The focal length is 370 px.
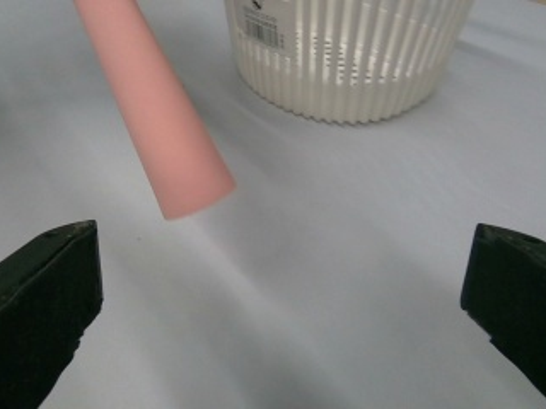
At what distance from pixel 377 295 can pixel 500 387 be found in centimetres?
5.3

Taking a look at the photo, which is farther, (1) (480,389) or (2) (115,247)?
(2) (115,247)

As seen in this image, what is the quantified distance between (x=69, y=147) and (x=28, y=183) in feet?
0.116

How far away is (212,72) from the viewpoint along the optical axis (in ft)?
0.934

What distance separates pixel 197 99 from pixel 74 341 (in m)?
0.218

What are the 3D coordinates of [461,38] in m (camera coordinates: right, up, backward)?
(0.145, 0.129, -0.298)

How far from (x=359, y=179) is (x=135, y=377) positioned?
148mm

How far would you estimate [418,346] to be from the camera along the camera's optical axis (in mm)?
154

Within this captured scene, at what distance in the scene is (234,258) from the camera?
0.182 m

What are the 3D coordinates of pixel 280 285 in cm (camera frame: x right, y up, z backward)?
(0.3, -3.7, -17.2)

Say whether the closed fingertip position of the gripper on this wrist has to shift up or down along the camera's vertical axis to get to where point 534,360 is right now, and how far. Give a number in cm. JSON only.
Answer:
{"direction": "down", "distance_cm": 2.4}

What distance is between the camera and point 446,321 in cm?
16.0

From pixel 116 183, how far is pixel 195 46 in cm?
15.7

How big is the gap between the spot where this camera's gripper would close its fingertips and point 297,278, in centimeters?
6.8

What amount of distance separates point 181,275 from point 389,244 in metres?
0.102

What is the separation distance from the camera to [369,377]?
0.147 m

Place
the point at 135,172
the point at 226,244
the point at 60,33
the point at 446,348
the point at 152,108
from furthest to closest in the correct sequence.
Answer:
the point at 60,33 → the point at 135,172 → the point at 226,244 → the point at 446,348 → the point at 152,108

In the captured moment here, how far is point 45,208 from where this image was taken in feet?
0.679

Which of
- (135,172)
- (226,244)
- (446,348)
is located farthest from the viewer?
(135,172)

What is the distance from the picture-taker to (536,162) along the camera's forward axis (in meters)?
0.213

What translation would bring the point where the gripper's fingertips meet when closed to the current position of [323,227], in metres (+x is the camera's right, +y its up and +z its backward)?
(0.025, -0.005, -0.079)

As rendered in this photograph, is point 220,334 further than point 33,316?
Yes

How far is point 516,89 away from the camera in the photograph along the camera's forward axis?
10.02 inches

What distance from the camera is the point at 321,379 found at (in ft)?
0.482

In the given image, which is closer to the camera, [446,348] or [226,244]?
[446,348]

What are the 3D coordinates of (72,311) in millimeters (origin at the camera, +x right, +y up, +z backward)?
(-42, -22, -74)

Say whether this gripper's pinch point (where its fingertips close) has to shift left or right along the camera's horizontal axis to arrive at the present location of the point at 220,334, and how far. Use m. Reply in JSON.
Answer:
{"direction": "left", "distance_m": 0.022}
